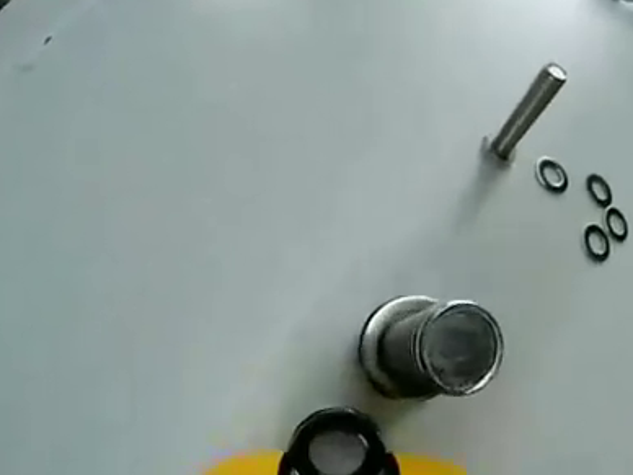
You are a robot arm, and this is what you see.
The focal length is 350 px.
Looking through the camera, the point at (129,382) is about 13.2 cm away.
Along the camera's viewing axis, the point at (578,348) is 12.1 cm out.
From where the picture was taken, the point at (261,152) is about 16.1 cm away.
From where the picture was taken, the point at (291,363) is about 13.0 cm away.
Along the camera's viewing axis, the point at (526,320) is 12.7 cm out.
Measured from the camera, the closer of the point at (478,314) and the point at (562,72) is the point at (478,314).
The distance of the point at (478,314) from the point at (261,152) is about 12.6 cm.
